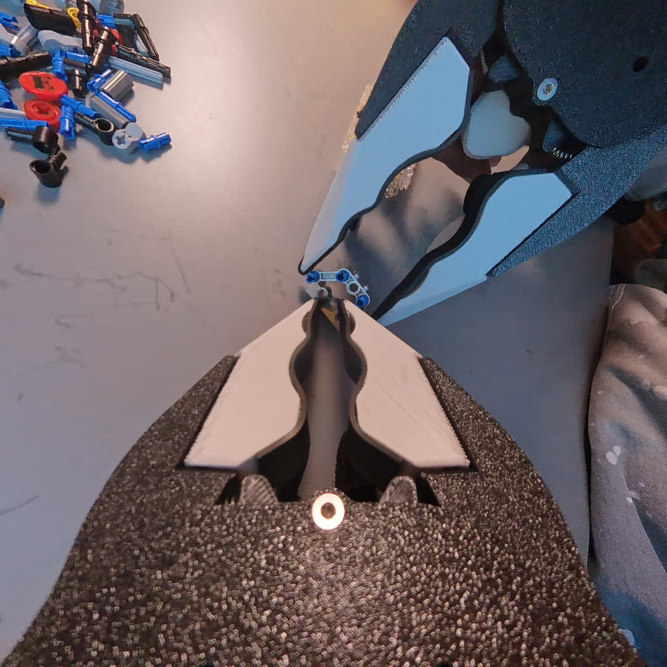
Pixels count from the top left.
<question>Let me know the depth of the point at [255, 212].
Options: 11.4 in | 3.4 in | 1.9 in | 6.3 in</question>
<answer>6.3 in</answer>
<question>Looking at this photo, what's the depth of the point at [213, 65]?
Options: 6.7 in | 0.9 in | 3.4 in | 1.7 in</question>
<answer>6.7 in</answer>
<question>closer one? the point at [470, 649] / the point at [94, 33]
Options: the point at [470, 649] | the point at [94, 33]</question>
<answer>the point at [470, 649]</answer>
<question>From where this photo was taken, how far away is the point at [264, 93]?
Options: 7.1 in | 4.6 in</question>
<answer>7.1 in</answer>
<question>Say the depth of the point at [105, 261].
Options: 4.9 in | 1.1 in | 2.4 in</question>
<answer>4.9 in</answer>
